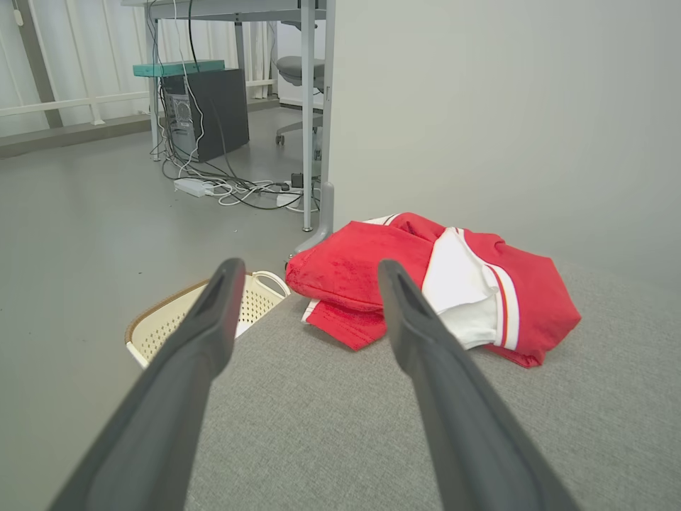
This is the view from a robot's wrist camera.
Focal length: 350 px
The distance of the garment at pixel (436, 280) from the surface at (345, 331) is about 93 millimetres.
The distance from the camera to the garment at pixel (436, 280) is 310 millimetres.
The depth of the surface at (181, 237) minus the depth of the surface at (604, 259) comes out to 491 millimetres.
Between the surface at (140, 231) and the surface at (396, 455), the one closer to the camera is the surface at (396, 455).
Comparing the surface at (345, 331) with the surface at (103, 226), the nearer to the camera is the surface at (345, 331).
